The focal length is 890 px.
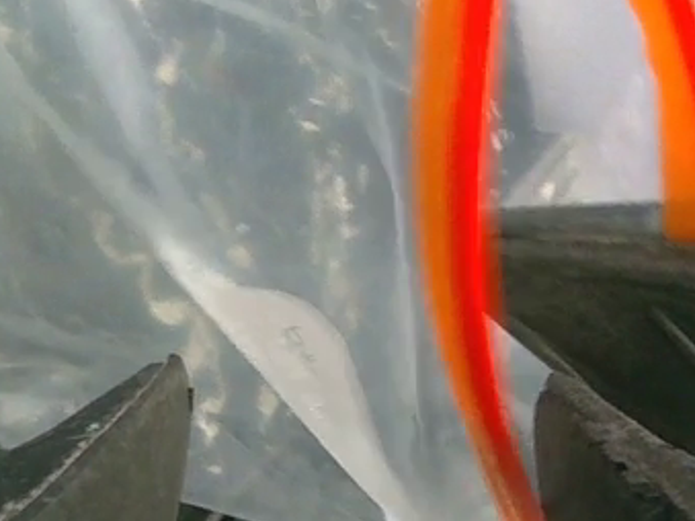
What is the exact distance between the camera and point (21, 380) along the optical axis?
336 millimetres

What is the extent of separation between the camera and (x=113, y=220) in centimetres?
36.5

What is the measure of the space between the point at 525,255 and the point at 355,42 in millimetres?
352

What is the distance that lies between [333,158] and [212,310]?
4.62 inches

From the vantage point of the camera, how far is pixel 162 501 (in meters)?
0.134

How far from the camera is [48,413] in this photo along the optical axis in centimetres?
34.7

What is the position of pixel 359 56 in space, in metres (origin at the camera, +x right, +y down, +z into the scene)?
(0.007, -0.113, 0.495)

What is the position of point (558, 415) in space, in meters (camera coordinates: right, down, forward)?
(0.031, 0.023, 0.129)

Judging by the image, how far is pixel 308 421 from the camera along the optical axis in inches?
19.27

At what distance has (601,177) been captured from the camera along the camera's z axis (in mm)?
740

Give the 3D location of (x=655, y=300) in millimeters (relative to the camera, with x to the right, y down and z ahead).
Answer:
(55, 7, 157)

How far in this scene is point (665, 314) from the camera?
157mm

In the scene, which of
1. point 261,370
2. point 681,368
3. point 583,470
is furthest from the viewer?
point 261,370

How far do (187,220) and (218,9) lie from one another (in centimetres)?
9.6

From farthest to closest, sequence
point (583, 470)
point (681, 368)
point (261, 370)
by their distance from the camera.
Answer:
1. point (261, 370)
2. point (681, 368)
3. point (583, 470)

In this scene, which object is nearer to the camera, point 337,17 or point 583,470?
point 583,470

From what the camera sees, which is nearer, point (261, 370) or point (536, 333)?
point (536, 333)

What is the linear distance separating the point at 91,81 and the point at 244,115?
0.090m

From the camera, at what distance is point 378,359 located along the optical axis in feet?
1.793

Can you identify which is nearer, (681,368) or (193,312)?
(681,368)

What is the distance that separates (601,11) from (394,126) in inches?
8.79

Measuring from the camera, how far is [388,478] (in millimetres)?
570

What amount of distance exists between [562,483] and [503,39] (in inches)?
22.07
